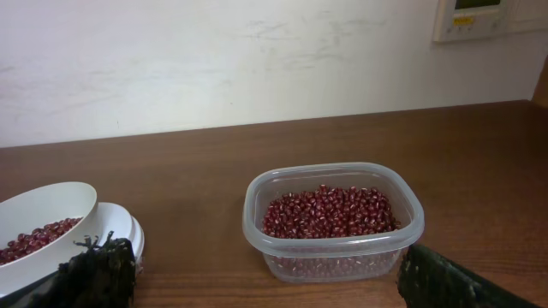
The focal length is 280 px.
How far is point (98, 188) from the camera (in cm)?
45.8
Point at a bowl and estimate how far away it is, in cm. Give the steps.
Pixel: (320, 260)
Opposite edges: (243, 229), (423, 215)
Size in pixels = sqrt((423 - 243)**2 + (229 - 215)**2) = 181 px
Real size ~ 15.4 cm
Depth = focal length * real size / size in pixels = 280 * 15.4 / 181 = 23.8 cm
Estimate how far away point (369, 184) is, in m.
0.308
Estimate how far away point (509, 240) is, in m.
0.292
